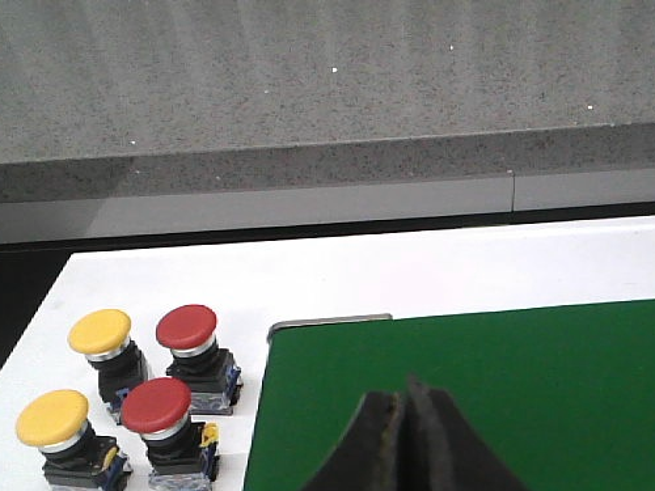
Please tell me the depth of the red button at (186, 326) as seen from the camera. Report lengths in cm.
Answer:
Looks like 40.6cm.
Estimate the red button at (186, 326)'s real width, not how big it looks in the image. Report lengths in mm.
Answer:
37mm or so.
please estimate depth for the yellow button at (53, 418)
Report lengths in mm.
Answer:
The depth is 355mm.
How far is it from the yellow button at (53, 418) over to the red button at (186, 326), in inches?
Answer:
Somewhere around 3.5in.
